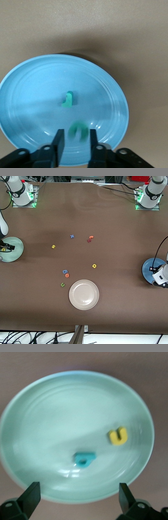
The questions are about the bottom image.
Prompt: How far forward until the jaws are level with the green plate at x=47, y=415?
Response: 0.8 inches

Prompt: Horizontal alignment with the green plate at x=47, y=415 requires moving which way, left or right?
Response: left

